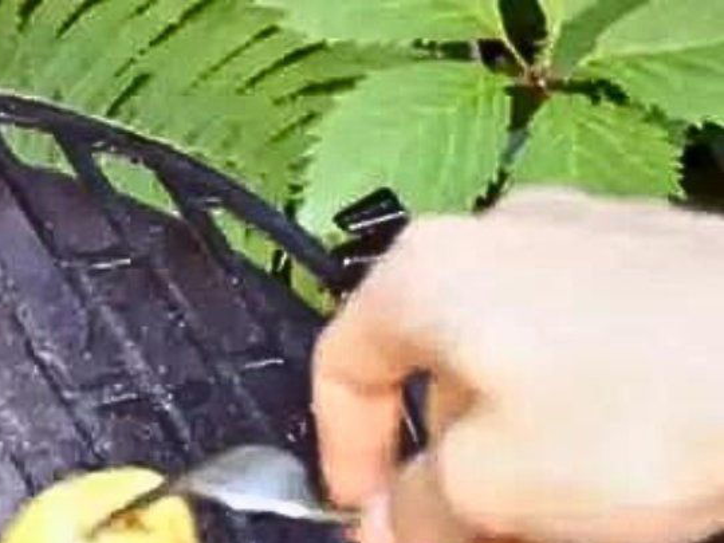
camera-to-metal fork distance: 1.26 meters
